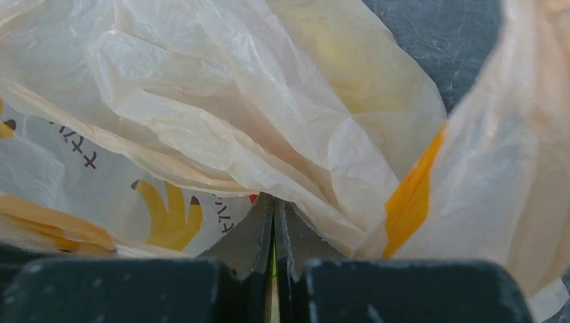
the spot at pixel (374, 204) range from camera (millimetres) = 127
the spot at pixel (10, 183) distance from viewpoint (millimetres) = 200
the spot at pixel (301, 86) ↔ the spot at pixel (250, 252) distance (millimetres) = 74
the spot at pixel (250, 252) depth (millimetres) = 82
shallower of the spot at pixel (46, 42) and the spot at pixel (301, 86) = spot at pixel (301, 86)
